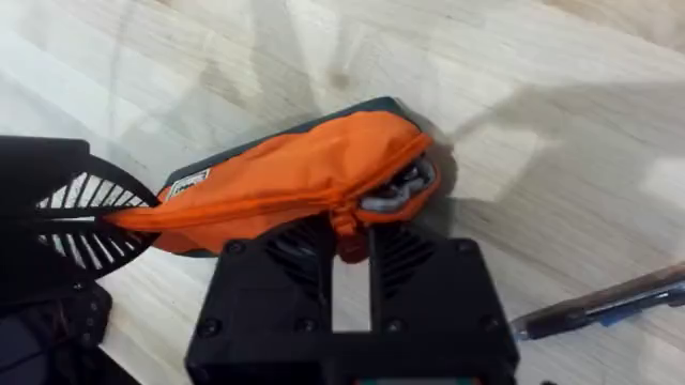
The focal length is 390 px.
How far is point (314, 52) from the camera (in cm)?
27.5
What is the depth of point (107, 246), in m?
0.231
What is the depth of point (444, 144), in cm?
25.0
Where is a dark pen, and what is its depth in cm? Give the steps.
Location: (599, 305)
Opposite edges: (597, 291), (608, 325)
Size in pixels = √((608 − 597)² + (325 − 291)²) = 36 px
True size ≈ 2.0 cm
Depth = focal length × true size / size in pixels = 390 × 2.0 / 36 = 21.7 cm
